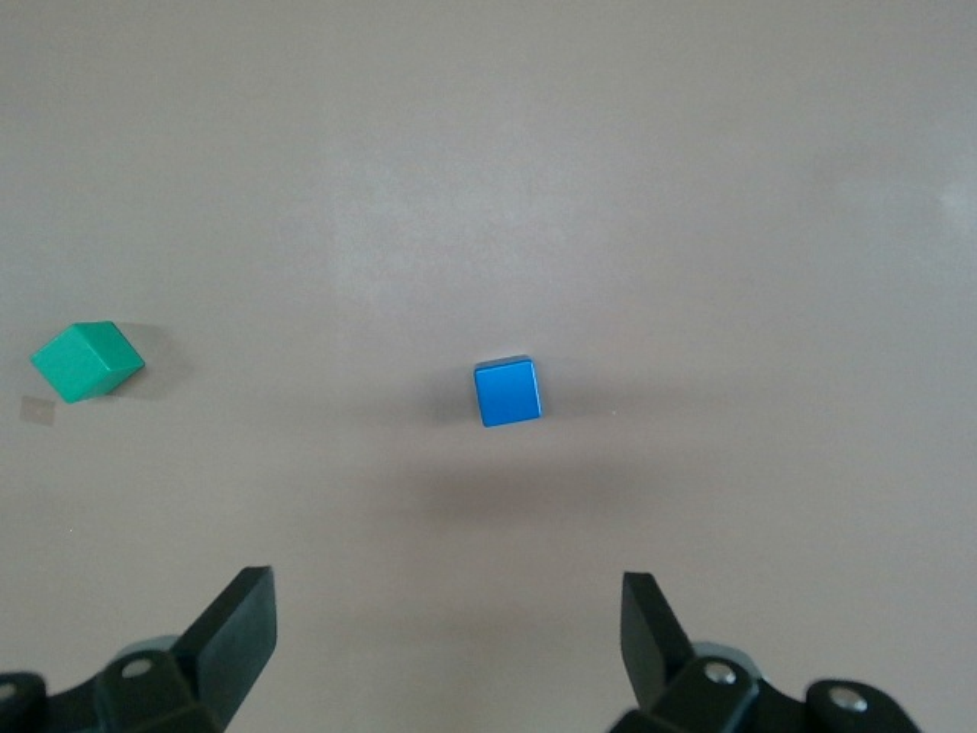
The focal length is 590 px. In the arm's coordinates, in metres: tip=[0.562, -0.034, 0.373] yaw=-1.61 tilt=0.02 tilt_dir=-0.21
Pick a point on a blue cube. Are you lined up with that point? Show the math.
Blue cube: pixel (507, 391)
Where the gripper would land: (475, 395)
Error right in the image ~ 0.028 m
Error up in the image ~ 0.010 m
Image right, in the arm's axes = (cos(yaw), sin(yaw)) = (cos(-1.61), sin(-1.61)) = (-0.039, -0.999)
Image up, in the arm's axes = (-sin(yaw), cos(yaw)) = (0.999, -0.039)
Move = error right * image right + error up * image up = 0.028 * (-0.039, -0.999) + 0.010 * (0.999, -0.039) = (0.009, -0.028) m
New position = tip + move = (0.562, -0.034) + (0.009, -0.028) = (0.571, -0.062) m
Distance to move = sqrt(0.009**2 + (-0.028)**2) = 0.029 m
Lined up (within 0.02 m)? 0.029 >= 0.02, so no
